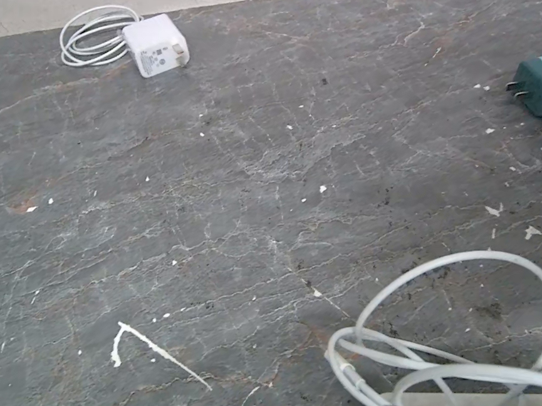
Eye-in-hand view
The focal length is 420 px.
Q: distance between pixel (160, 390) and pixel (406, 129) in centimeters?
Pixel (160, 390) and pixel (406, 129) sit about 24.3 cm from each other.
Estimate the camera's range to pixel (31, 72). Give it in centimeters.
In camera coordinates, pixel (31, 72) has a depth of 43.5 cm.
Roughly how far is pixel (470, 136) from pixel (235, 326) in the actual scene in centimeters?
Measured point to point, pixel (470, 136) and pixel (235, 326) are 21.9 cm apart.
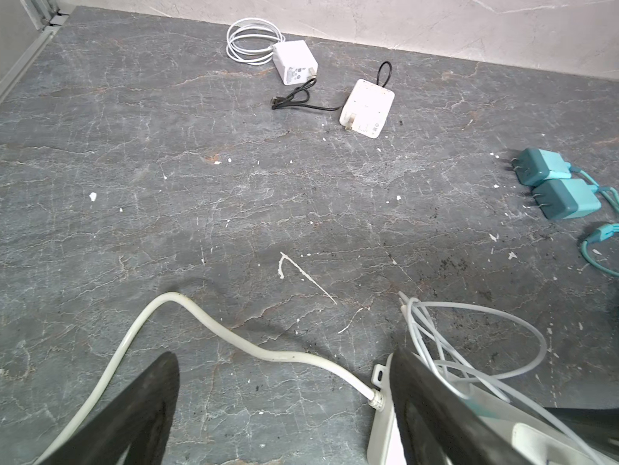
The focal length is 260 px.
Q: distance between pixel (149, 292) and pixel (195, 193) in centimeters?
Pixel (149, 292) and pixel (195, 193) sit about 10.3 cm from each other.
Estimate the camera's range to pixel (93, 333). Give it in centimeters.
In camera coordinates, pixel (93, 333) has a depth of 20.0 cm.
Roughly how far is pixel (60, 345) from pixel (13, 16) in the actual scene in centimeters?
Measured point to point, pixel (60, 345) and pixel (13, 16) are 49.6 cm apart.
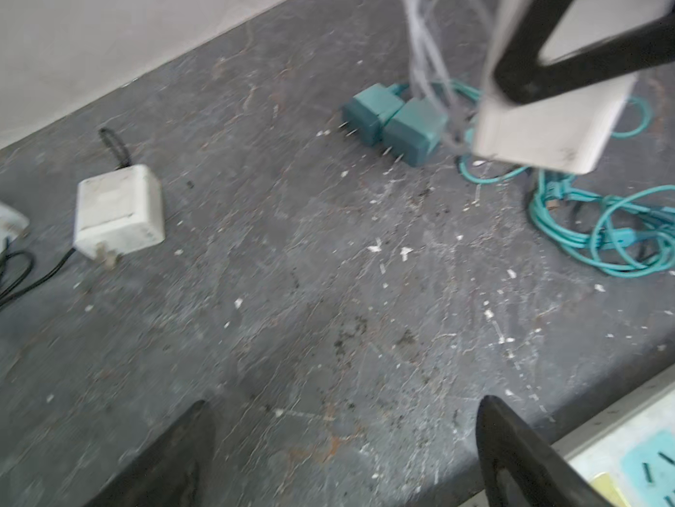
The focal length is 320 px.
Q: distance between pixel (144, 151) and pixel (118, 398) in centimeters?
Pixel (144, 151) and pixel (118, 398) sit about 21.1 cm from each other.
Estimate the camera's range to pixel (529, 143). Give it in centimeters.
In camera coordinates, pixel (529, 143) has a depth of 11.7 cm.
Roughly how far is pixel (564, 293) from pixel (529, 143) in the actual scene in centimeters?
Measured point to point, pixel (564, 293) and pixel (529, 143) are 16.2 cm apart.
